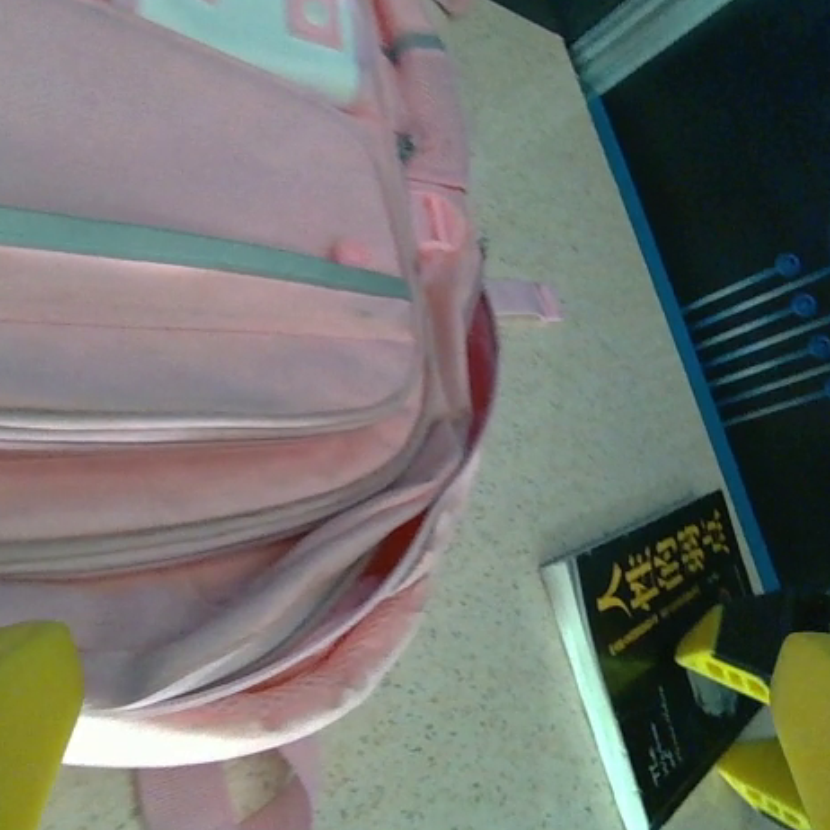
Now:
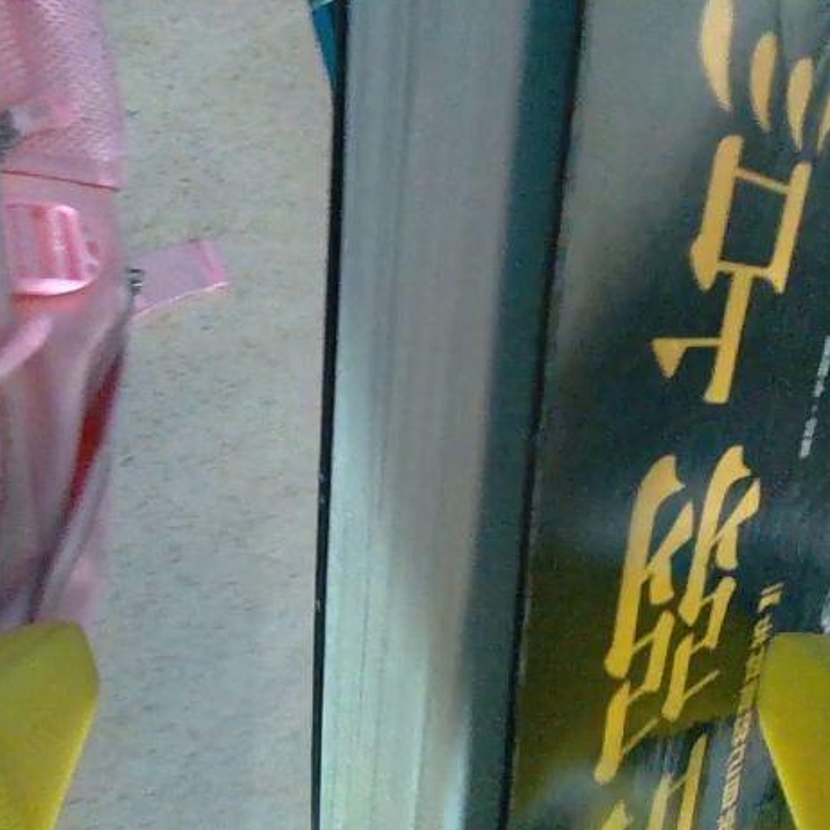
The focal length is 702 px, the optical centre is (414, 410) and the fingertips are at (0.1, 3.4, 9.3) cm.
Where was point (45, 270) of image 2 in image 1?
[434, 236]
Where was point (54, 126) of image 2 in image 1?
[431, 146]
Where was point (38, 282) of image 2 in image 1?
[428, 242]
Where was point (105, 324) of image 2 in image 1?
[469, 274]
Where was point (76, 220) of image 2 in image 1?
[447, 208]
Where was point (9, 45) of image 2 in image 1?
[401, 96]
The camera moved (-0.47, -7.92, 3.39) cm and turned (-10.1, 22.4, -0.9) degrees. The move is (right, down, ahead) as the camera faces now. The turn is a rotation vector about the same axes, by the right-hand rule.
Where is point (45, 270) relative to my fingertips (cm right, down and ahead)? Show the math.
Same point in image 1: (434, 236)
Lens distortion: small
Without the rotation = (434, 236) rotated by (10.1, -22.4, 0.9) degrees = (143, 76)
Disparity in y = 76 − 270 = -194 px
Pixels from centre = 76 − 410 = -334 px
Depth = (focal length × move down − pixels from centre × move ahead) ÷ disparity = (702 × (-7.92) − (-334) × 3.39) ÷ (-194) = (-5559.84 − (-1132.26)) ÷ (-194) = -4427.58 ÷ (-194) = 22.8 cm
Right of the camera = (x − centre x) × depth ÷ focal length = (45 − 414) × 22.8 ÷ 702 = -12.0 cm
Down from the camera = (y − centre y) × depth ÷ focal length = (270 − 410) × 22.8 ÷ 702 = -4.5 cm
Offset = (right, down, depth) − fingertips = (-12.0, -4.5, 22.8) − (0.1, 3.4, 9.3) = (-12.1, -7.9, 13.5) cm
If I closed now, would that point be between the fingertips? no
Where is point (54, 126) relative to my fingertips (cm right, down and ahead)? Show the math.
Same point in image 1: (431, 146)
Lens distortion: small
Without the rotation = (431, 146) rotated by (10.1, -22.4, 0.9) degrees = (138, -37)
Disparity in y = -37 − 126 = -163 px
Pixels from centre = -37 − 410 = -447 px
Depth = (focal length × move down − pixels from centre × move ahead) ÷ disparity = (702 × (-7.92) − (-447) × 3.39) ÷ (-163) = (-5559.84 − (-1515.33)) ÷ (-163) = -4044.51 ÷ (-163) = 24.8 cm
Right of the camera ≈ -12.9 cm
Down from the camera ≈ -10.2 cm
Offset = (right, down, depth) − fingertips = (-12.9, -10.2, 24.8) − (0.1, 3.4, 9.3) = (-13.0, -13.6, 15.5) cm
If I closed now, would that point be between the fingertips? no
